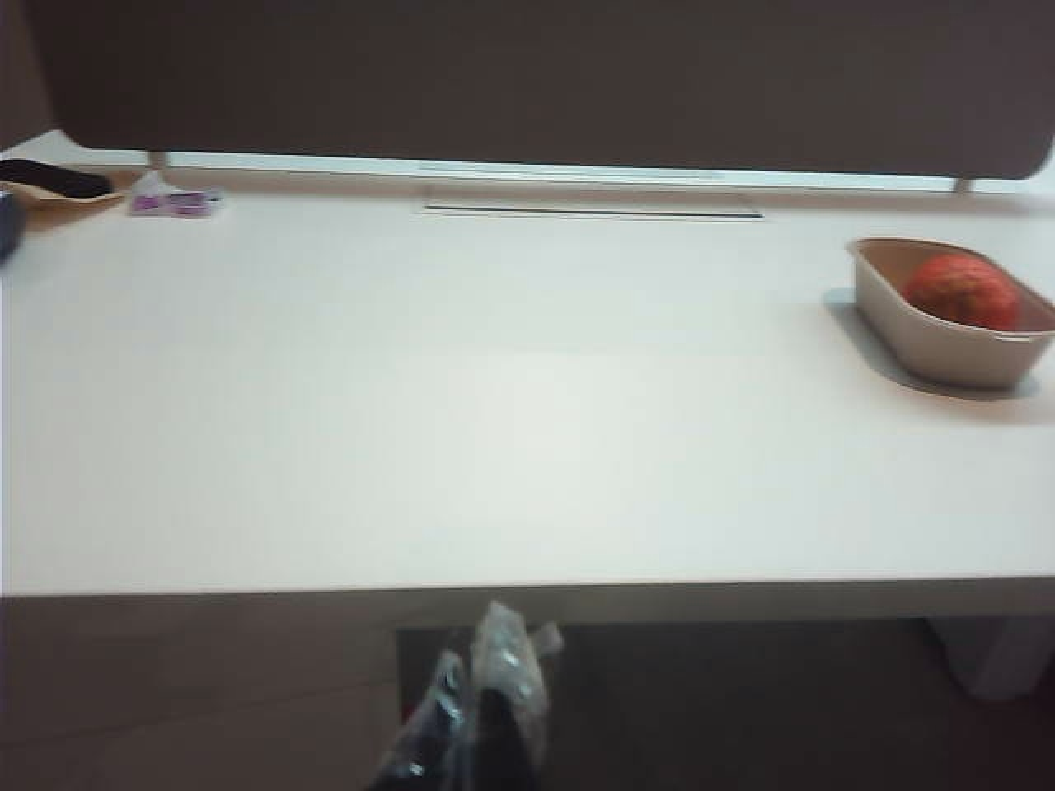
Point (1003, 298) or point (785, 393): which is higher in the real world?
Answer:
point (1003, 298)
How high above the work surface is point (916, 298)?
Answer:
0.049 m
